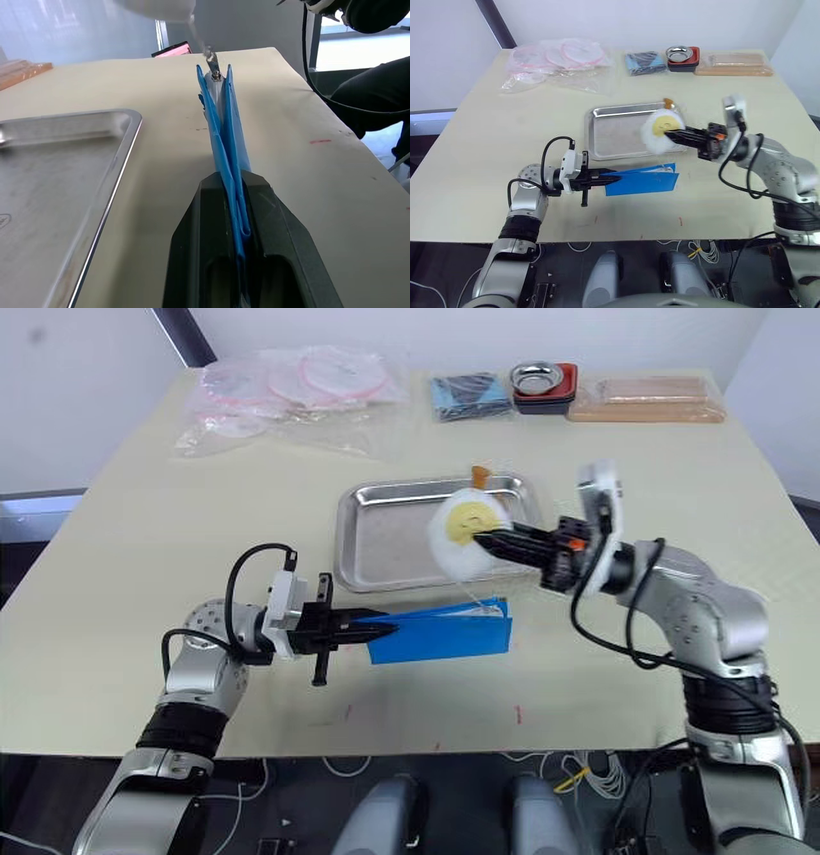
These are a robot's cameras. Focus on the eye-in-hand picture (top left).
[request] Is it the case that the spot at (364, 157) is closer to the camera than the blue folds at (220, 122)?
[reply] Nope.
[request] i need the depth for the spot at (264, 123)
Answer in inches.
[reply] Depth: 11 inches.
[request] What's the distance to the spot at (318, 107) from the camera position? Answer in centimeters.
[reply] That's 29 centimeters.
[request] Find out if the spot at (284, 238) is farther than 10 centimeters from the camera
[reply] Nope.
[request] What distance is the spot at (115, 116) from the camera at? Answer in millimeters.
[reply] Approximately 279 millimeters.
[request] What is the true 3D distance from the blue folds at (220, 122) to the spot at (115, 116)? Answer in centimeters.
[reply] I'd say 21 centimeters.
